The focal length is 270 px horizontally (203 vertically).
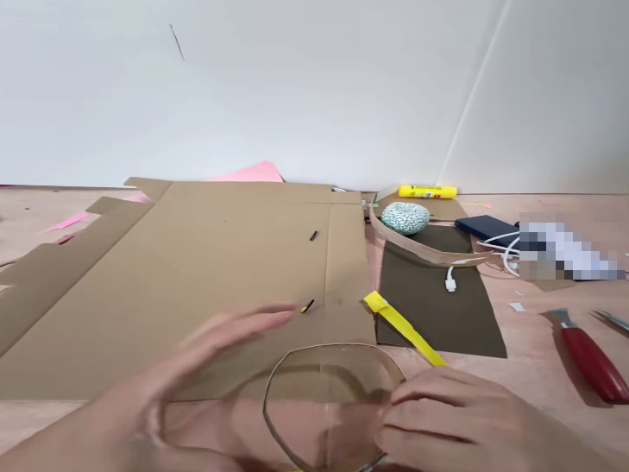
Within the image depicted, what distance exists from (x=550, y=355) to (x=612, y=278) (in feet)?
0.72

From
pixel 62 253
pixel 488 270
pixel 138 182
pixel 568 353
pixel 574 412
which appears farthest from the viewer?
pixel 138 182

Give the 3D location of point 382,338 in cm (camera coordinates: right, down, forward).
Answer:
(7.6, 15.0, 28.0)

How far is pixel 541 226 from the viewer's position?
1.426 feet

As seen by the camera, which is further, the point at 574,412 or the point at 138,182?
the point at 138,182

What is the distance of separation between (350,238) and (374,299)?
0.15 m

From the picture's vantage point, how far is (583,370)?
226 millimetres

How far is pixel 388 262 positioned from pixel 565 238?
0.962ft

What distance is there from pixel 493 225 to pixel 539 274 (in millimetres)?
131

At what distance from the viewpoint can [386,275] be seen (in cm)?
37.4

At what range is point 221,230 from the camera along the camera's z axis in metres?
0.46

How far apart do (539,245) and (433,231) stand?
0.595 feet

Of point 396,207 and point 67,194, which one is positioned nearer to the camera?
point 396,207

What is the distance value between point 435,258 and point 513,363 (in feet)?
0.61

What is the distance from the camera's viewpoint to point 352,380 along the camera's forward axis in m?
0.24

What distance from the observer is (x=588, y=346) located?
0.24 metres

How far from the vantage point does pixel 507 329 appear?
0.931 feet

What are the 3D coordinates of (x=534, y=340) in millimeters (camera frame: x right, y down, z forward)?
(251, 156, 269)

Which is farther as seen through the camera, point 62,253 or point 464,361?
point 62,253

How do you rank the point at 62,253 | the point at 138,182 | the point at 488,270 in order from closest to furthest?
the point at 488,270
the point at 62,253
the point at 138,182

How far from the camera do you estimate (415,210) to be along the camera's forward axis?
1.426 ft

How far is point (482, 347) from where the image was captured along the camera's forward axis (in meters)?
0.26

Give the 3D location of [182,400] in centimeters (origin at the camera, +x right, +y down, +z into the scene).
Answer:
(-12.0, 20.0, 24.3)
